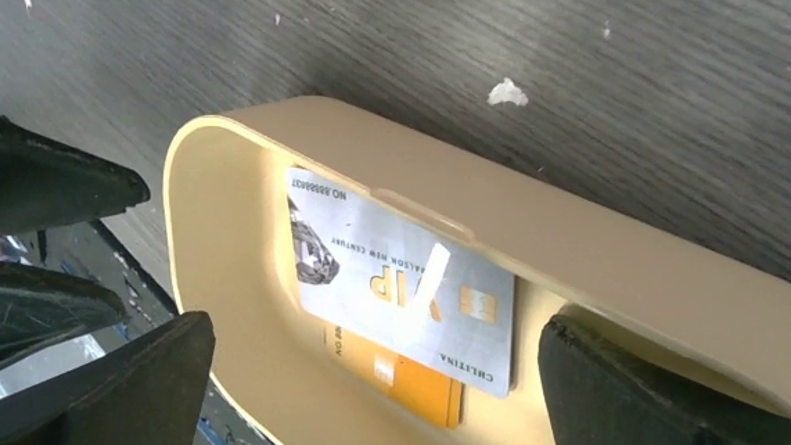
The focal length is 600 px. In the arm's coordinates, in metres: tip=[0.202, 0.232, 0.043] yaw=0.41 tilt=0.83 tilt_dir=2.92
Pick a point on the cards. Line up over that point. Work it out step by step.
Cards: at (371, 365)
Where the gripper would land: (438, 287)
Gap right in the picture ≈ -0.029 m
Gap up in the picture ≈ -0.041 m
Picture right, in the arm's axes = (cos(yaw), sin(yaw)) = (cos(0.41), sin(0.41)) = (0.917, 0.399)
Picture up, in the arm's axes = (-sin(yaw), cos(yaw)) = (-0.399, 0.917)
Move = gap right · picture right + gap up · picture up = -0.029 · (0.917, 0.399) + (-0.041) · (-0.399, 0.917) = (-0.010, -0.049) m
Target = tip + move = (0.202, 0.232) + (-0.010, -0.049) = (0.192, 0.183) m
Distance to move = √((-0.010)² + (-0.049)²) = 0.050 m
Lined up before moving (within 0.02 m)? 0.050 ≥ 0.02, so no
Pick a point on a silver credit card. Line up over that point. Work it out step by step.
Silver credit card: at (399, 277)
Where the gripper would land: (438, 287)
Gap right in the picture ≈ -0.013 m
Gap up in the picture ≈ -0.001 m
Picture right, in the arm's axes = (cos(yaw), sin(yaw)) = (cos(0.41), sin(0.41)) = (0.917, 0.399)
Picture up, in the arm's axes = (-sin(yaw), cos(yaw)) = (-0.399, 0.917)
Move = gap right · picture right + gap up · picture up = -0.013 · (0.917, 0.399) + (-0.001) · (-0.399, 0.917) = (-0.012, -0.006) m
Target = tip + move = (0.202, 0.232) + (-0.012, -0.006) = (0.190, 0.226) m
Distance to move = √((-0.012)² + (-0.006)²) = 0.013 m
Lined up before moving (within 0.02 m)? 0.013 < 0.02, so yes
